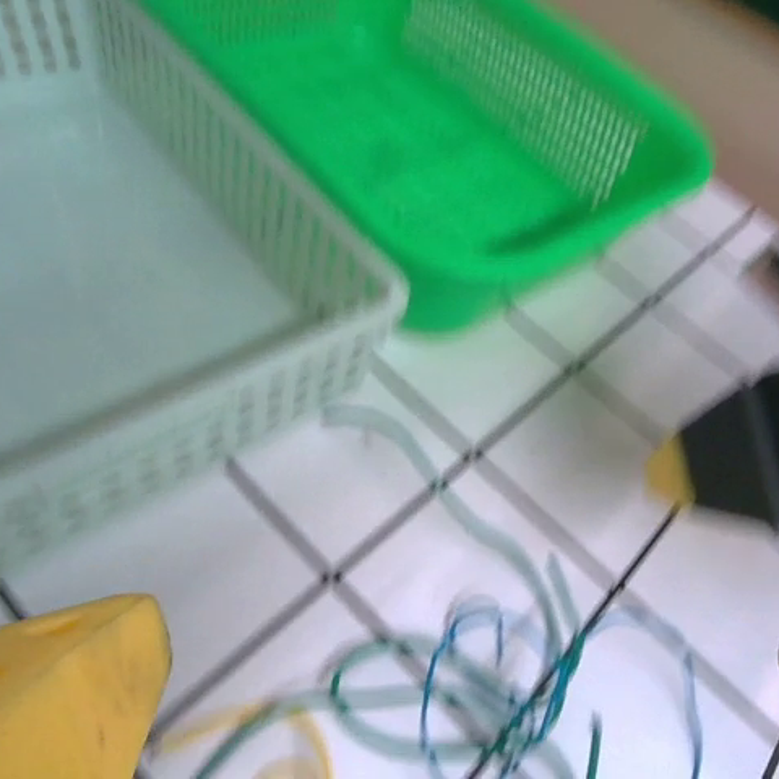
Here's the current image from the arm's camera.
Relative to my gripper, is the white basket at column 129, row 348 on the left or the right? left
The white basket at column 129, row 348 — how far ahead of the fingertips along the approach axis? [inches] 9.3
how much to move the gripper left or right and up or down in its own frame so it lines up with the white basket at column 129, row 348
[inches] left by 7.0 / down by 2.1
